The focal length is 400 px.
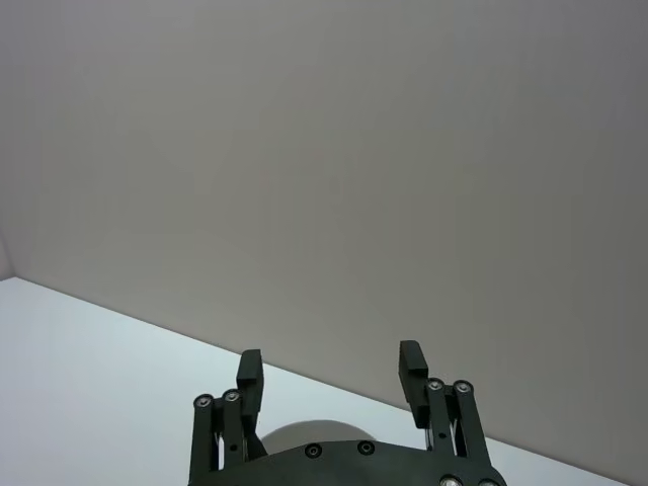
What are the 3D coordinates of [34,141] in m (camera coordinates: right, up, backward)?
(-0.388, 0.138, -0.534)

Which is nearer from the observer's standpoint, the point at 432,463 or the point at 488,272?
the point at 432,463

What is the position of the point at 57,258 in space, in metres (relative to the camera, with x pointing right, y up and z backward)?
(-0.404, -0.023, -0.604)

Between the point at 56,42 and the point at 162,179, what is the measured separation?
0.659 ft

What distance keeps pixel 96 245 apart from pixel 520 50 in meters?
0.546

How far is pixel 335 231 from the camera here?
383 millimetres

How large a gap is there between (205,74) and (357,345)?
12.34 inches

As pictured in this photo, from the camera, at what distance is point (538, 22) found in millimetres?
262

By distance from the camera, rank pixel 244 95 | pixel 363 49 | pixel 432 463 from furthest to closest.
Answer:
pixel 244 95
pixel 363 49
pixel 432 463

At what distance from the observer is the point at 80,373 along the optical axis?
455mm

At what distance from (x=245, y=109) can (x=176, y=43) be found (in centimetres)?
9.8

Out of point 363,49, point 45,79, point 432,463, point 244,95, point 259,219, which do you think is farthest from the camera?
point 45,79

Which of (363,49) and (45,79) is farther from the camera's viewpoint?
(45,79)

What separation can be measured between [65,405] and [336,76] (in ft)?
1.387

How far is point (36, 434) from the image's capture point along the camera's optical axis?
376 mm

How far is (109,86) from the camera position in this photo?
446mm

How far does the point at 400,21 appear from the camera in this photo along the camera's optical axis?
11.81 inches

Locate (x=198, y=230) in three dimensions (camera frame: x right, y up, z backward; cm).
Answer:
(-14.3, 1.5, -46.5)

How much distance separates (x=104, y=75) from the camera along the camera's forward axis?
444mm

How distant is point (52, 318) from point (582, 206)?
0.637 meters

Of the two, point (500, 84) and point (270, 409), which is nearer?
point (500, 84)

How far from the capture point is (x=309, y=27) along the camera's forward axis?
33.3 centimetres

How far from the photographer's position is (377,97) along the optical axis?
1.069 ft
